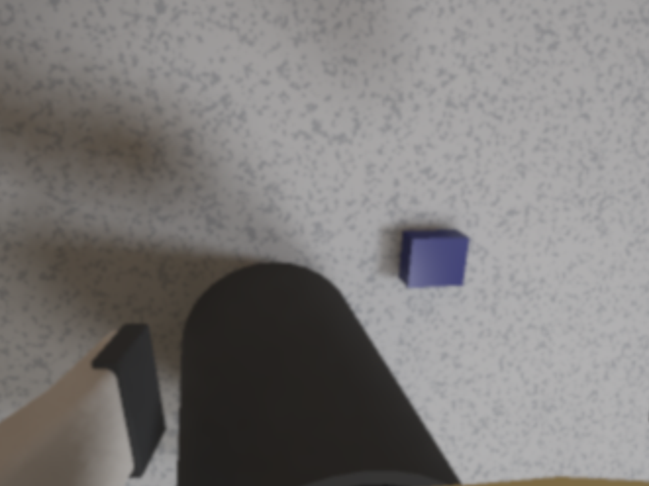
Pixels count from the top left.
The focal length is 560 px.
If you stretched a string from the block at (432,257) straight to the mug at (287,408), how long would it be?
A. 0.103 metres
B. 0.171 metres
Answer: A. 0.103 metres
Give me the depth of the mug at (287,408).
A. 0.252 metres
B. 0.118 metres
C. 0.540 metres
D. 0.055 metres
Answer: B. 0.118 metres
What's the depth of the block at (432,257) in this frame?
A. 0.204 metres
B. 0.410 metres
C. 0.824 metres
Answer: A. 0.204 metres
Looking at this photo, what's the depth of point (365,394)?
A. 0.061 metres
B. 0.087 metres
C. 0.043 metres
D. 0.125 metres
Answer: D. 0.125 metres
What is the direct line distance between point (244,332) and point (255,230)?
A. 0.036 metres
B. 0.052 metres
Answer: B. 0.052 metres
